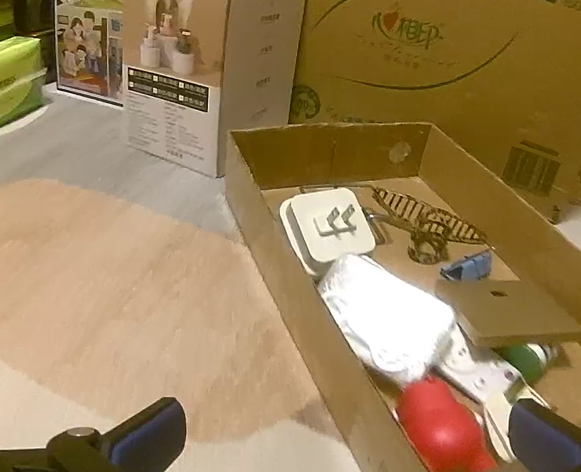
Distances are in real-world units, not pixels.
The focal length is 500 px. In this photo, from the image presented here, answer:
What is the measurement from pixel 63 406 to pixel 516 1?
0.48 m

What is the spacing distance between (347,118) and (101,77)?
325mm

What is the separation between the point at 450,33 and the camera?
1.426 feet

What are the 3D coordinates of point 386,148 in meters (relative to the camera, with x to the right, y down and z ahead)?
(0.093, -0.087, 0.483)

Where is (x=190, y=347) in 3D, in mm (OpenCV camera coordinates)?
(-64, 69, 306)

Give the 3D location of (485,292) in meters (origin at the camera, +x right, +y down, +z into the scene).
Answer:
(0.143, 0.040, 0.345)

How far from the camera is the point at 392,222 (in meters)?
0.44

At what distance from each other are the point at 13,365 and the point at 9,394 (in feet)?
0.07

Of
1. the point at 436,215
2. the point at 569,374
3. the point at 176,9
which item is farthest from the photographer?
the point at 436,215

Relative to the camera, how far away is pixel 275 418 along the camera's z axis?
0.886 ft

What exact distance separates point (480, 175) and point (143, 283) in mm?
300

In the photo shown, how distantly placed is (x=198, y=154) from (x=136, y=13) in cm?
15.5

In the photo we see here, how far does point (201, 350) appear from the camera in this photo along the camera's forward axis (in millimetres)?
306

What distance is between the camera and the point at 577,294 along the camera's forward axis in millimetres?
332

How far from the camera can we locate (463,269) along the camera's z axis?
0.37m

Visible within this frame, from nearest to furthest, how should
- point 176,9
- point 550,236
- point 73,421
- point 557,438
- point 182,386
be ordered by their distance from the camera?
point 557,438 < point 73,421 < point 182,386 < point 550,236 < point 176,9

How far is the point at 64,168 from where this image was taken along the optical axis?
1.548 ft

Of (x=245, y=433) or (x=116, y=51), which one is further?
(x=116, y=51)

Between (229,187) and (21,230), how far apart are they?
187 mm

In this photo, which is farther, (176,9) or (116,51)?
(116,51)

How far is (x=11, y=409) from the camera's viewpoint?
0.821 ft

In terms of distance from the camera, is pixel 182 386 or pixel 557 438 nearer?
pixel 557 438

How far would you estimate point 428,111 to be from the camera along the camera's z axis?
0.48 metres
